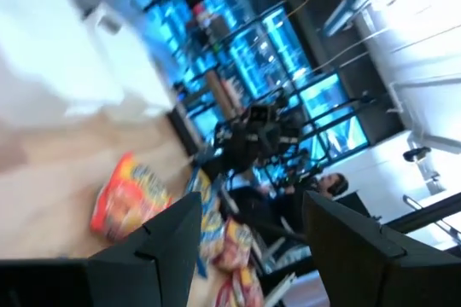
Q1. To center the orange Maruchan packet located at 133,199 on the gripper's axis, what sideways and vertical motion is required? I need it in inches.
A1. left: 5.5 inches and down: 5.2 inches

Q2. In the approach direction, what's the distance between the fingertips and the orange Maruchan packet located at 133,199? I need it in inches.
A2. 9.6 inches

